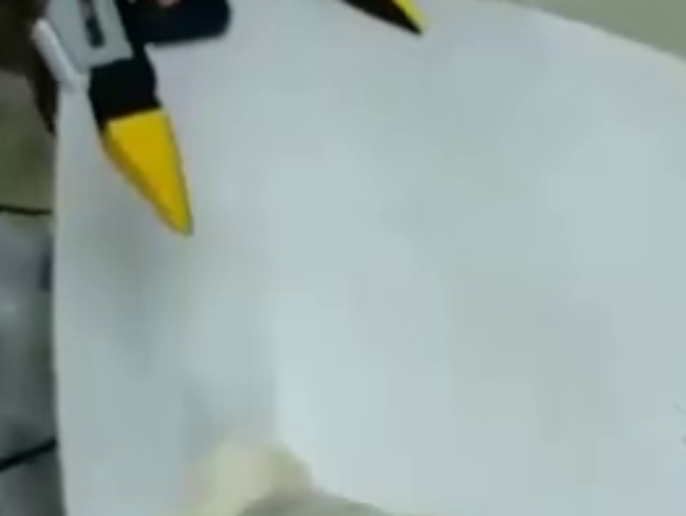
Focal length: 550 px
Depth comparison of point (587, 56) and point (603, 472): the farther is point (587, 56).
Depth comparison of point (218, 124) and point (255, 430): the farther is point (218, 124).
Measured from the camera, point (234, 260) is 41.7 cm away.
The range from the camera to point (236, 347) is 39.6 cm.
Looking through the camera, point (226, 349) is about 39.4 cm away.
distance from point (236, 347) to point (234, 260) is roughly 6.7 cm
